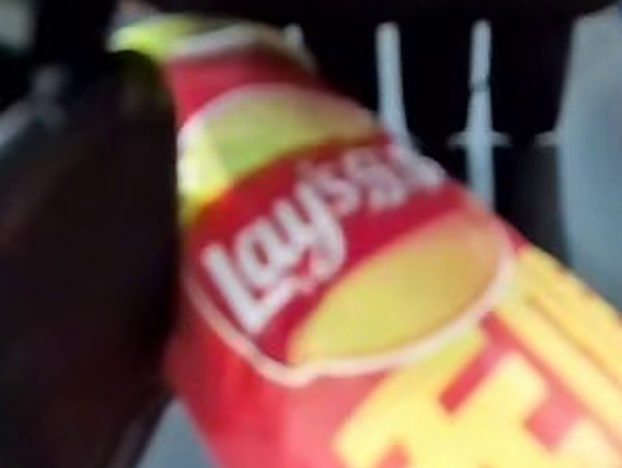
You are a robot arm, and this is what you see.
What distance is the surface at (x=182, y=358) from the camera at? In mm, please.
83 mm

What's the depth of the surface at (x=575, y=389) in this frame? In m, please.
0.071 m

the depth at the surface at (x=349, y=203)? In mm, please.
80 mm

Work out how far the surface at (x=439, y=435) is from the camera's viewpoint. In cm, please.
7.1 cm

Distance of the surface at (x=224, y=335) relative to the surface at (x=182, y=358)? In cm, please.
0.7 cm

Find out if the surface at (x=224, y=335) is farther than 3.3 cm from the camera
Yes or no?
yes

